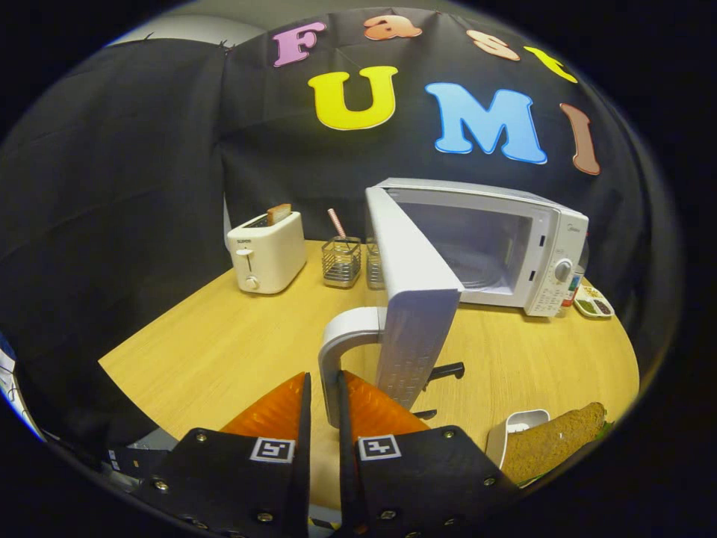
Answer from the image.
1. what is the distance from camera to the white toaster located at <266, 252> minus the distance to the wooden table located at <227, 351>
12.1 centimeters.
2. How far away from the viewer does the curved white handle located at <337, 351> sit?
12.6 centimeters.
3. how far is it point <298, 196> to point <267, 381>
75.1 centimeters.
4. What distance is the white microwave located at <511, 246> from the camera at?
43.9 centimeters.
